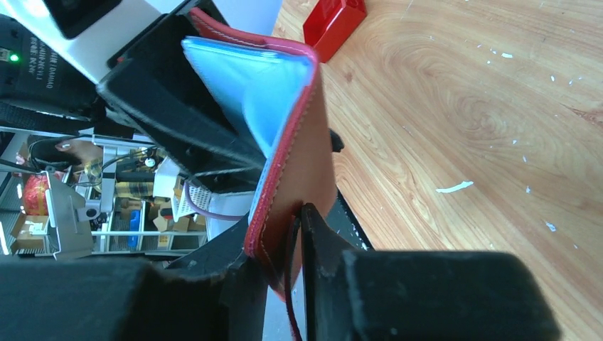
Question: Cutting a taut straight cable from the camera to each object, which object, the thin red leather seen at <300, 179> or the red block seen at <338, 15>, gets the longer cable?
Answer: the red block

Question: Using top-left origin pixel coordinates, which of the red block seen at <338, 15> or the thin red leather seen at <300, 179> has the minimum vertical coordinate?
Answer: the red block

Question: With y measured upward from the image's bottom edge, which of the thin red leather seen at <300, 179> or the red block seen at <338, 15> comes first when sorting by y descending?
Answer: the red block

